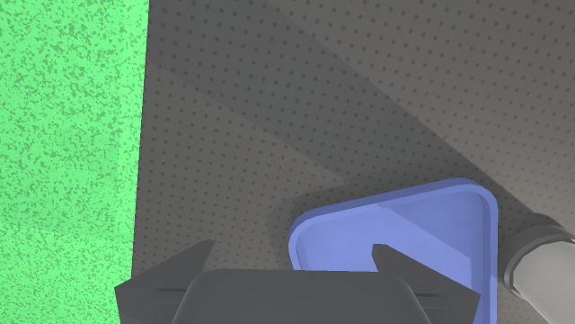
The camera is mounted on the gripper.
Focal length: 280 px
(1) How far off is the tray at pixel [411, 229] from whoever took this picture?
A. 534 millimeters B. 945 millimeters C. 302 millimeters
Solution: C. 302 millimeters
(2) How far off is point [562, 130] from whoever took this picture?
A. 428 millimeters B. 268 millimeters
Solution: B. 268 millimeters
(3) How far off is point [4, 36] from whoever took this picture?
A. 919 millimeters B. 503 millimeters C. 276 millimeters
Solution: A. 919 millimeters
(4) How far off is point [453, 87] from whoever took this picture?
A. 519 millimeters B. 253 millimeters
Solution: B. 253 millimeters
(5) How far off is point [512, 58] from whoever took this picture?
A. 173 millimeters B. 123 millimeters C. 245 millimeters
Solution: C. 245 millimeters
